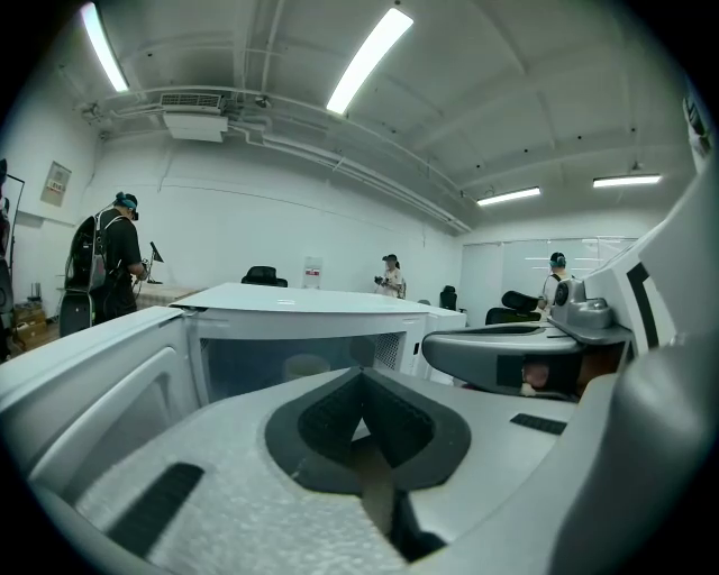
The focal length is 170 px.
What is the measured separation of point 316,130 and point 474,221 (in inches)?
163.68

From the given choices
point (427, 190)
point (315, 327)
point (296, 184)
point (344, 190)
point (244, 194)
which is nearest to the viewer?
point (315, 327)

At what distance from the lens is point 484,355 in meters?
0.091

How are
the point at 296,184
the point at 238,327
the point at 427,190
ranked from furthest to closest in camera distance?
the point at 427,190, the point at 296,184, the point at 238,327

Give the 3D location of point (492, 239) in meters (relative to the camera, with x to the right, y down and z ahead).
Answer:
(3.214, -1.114, 3.425)

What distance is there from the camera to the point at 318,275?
97.36 inches

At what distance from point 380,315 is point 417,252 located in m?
3.669

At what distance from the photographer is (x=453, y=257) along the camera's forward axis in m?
4.304

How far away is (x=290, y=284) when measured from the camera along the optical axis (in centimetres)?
237.8

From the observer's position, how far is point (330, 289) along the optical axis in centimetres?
268.8

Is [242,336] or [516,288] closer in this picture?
[242,336]

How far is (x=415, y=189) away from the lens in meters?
3.105

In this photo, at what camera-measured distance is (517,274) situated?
2931 millimetres

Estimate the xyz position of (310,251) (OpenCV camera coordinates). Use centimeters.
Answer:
(-74.9, -52.9, 249.7)

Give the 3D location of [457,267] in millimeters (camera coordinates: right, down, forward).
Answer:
(2628, -479, 4175)

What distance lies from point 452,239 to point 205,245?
5306mm

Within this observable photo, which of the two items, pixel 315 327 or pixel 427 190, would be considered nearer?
pixel 315 327

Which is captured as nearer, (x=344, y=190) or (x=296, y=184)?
(x=296, y=184)

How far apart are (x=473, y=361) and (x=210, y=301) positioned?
0.257 meters

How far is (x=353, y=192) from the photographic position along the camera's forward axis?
277.9cm

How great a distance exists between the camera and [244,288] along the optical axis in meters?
0.318

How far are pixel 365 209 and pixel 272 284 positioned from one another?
2149 mm
